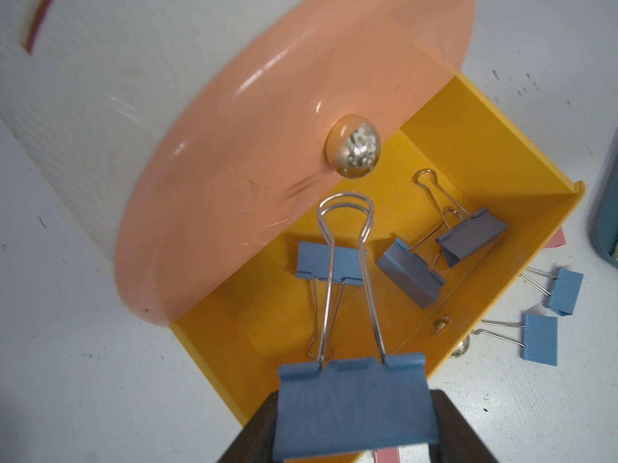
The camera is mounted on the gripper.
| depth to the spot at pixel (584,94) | 13.7 inches. |
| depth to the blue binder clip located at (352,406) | 3.3 inches. |
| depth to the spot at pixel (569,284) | 10.7 inches. |
